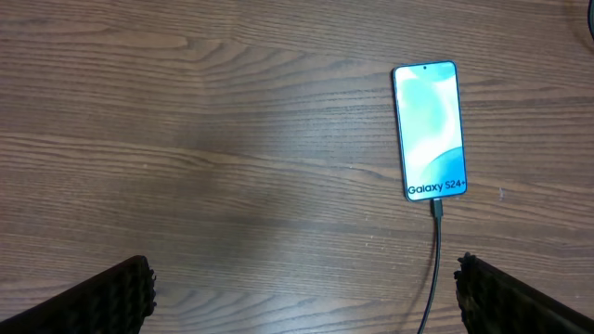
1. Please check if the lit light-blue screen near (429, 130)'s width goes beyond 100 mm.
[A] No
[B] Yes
A
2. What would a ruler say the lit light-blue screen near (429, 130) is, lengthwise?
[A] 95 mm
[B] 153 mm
B
